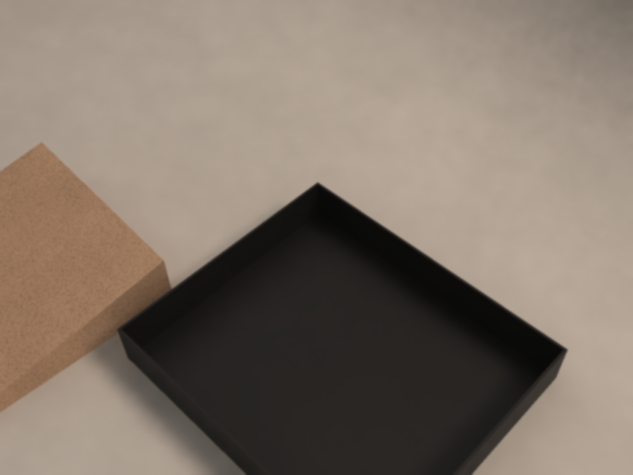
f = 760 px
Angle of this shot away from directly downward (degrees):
42 degrees
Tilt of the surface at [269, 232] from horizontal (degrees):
90 degrees
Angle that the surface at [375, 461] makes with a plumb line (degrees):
90 degrees
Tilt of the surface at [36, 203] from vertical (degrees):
80 degrees
